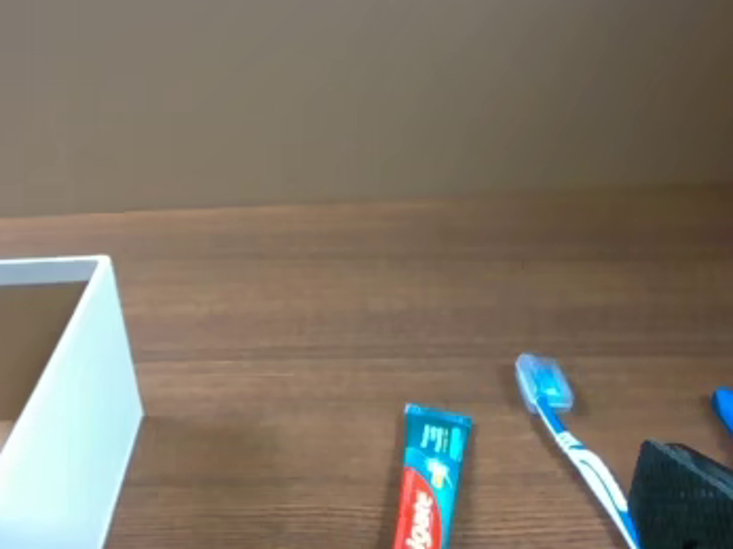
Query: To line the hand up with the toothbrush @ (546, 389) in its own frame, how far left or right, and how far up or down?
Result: 121 millimeters right, 167 millimeters down
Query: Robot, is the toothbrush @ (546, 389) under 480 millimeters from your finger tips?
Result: Yes
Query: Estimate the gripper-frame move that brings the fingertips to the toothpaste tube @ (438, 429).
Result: 58 millimeters right, 170 millimeters down, 201 millimeters forward
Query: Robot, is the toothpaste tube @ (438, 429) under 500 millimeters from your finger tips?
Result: Yes
